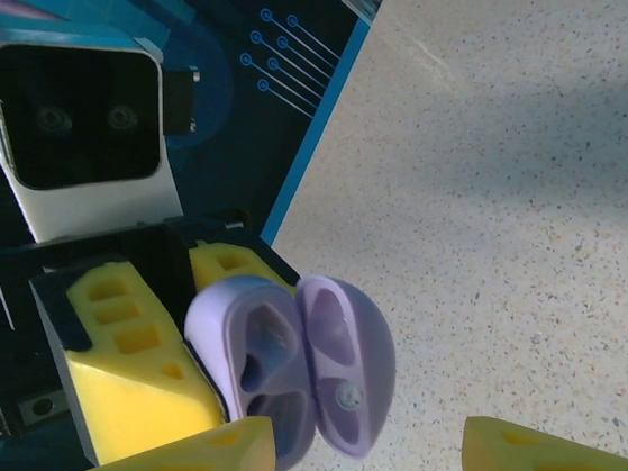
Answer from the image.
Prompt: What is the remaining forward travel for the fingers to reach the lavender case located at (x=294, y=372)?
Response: about 0.6 inches

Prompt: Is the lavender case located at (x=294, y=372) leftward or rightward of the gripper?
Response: left

